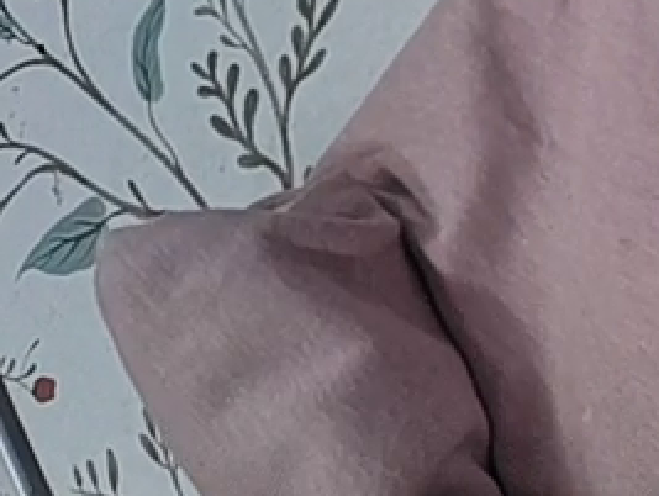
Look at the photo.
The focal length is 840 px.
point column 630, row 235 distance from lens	0.094m
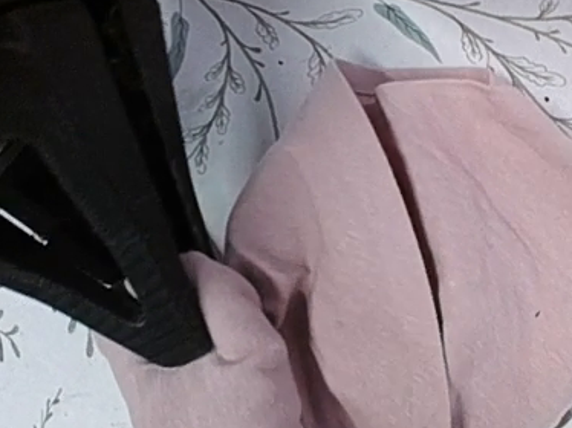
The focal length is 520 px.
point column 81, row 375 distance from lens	0.147m
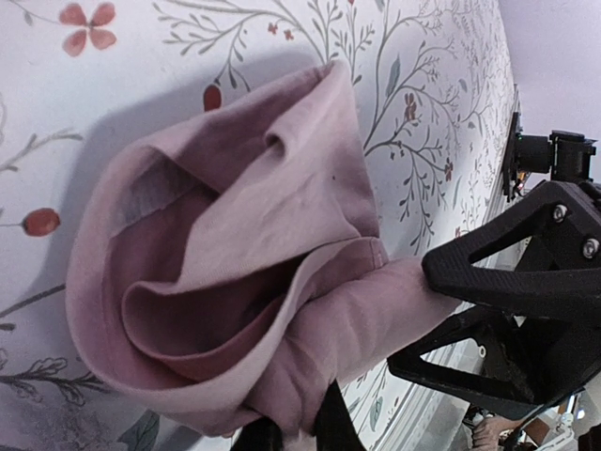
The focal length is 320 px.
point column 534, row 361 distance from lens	0.115m
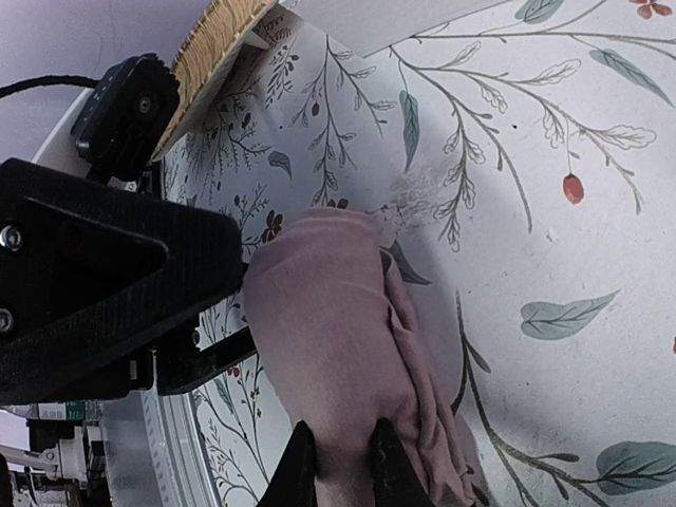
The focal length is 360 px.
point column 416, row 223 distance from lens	0.116m
